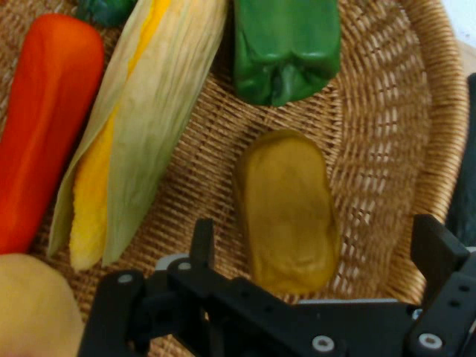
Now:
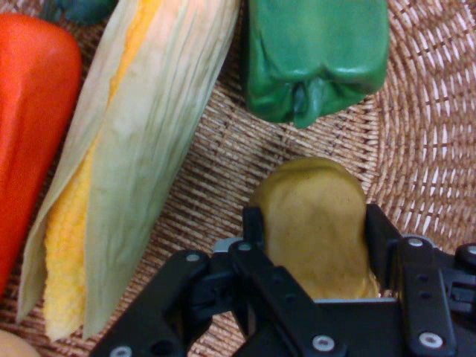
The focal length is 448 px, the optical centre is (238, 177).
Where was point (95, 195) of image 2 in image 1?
[115, 148]
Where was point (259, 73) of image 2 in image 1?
[243, 58]
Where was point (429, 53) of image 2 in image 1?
[379, 51]
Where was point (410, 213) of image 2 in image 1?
[368, 178]
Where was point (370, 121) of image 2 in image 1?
[335, 106]
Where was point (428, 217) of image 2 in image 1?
[383, 179]
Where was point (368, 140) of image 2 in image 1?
[334, 122]
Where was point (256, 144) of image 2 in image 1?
[243, 123]
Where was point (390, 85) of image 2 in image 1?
[350, 78]
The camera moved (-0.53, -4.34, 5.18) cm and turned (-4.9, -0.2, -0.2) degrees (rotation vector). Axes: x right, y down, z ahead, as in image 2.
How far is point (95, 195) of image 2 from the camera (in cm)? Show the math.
In image 1: (115, 148)
Lens distortion: small
With the camera's turn undone = (115, 148) rotated by (4.9, 0.2, 0.2) degrees = (116, 109)
Parallax in y = 109 − 195 = -86 px
Pixels from centre = 109 − 177 = -68 px
Depth = (focal length × move down − pixels from centre × move ahead) ÷ parallax = (448 × (-4.34) − (-68) × 5.18) ÷ (-86) = (-1944.32 − (-352.24)) ÷ (-86) = -1592.08 ÷ (-86) = 18.5 cm
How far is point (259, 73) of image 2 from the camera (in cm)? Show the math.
In image 1: (243, 58)
Lens distortion: small
With the camera's turn undone = (243, 58) rotated by (4.9, 0.2, 0.2) degrees = (245, 16)
Parallax in y = 16 − 73 = -57 px
Pixels from centre = 16 − 177 = -161 px
Depth = (focal length × move down − pixels from centre × move ahead) ÷ parallax = (448 × (-4.34) − (-161) × 5.18) ÷ (-57) = (-1944.32 − (-833.98)) ÷ (-57) = -1110.34 ÷ (-57) = 19.5 cm
